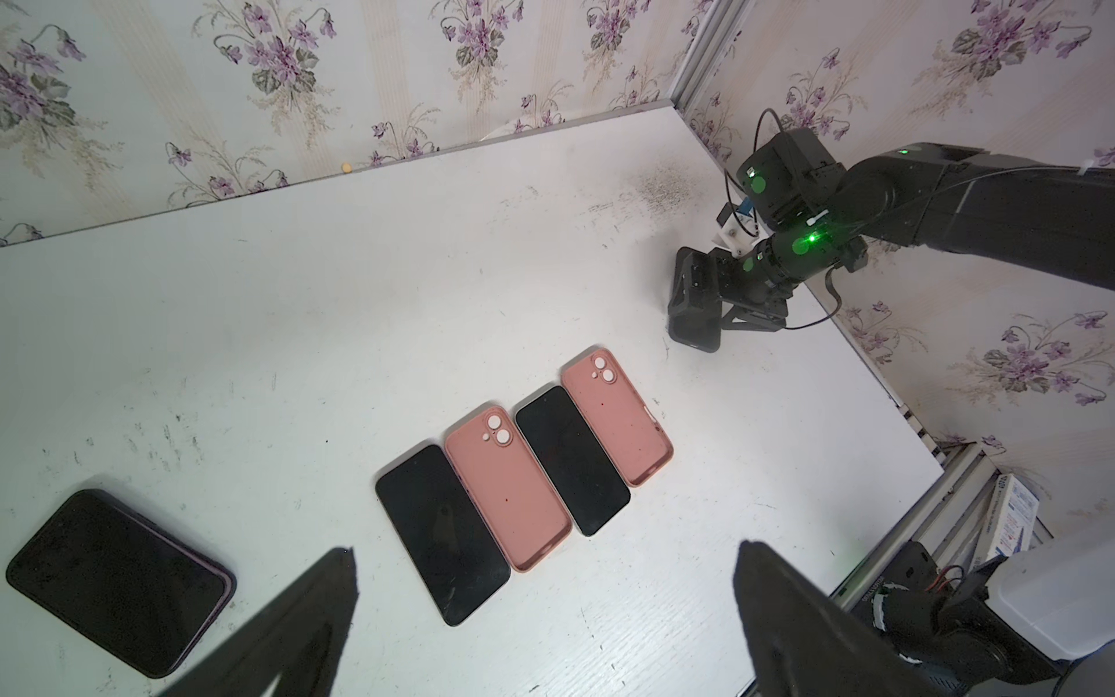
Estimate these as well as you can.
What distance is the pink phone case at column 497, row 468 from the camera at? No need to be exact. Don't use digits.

Forty-two centimetres.

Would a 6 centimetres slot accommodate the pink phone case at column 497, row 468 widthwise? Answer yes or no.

No.

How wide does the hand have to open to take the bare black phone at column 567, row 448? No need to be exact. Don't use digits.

Seven centimetres.

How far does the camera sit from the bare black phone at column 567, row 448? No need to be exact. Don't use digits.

Forty-four centimetres.

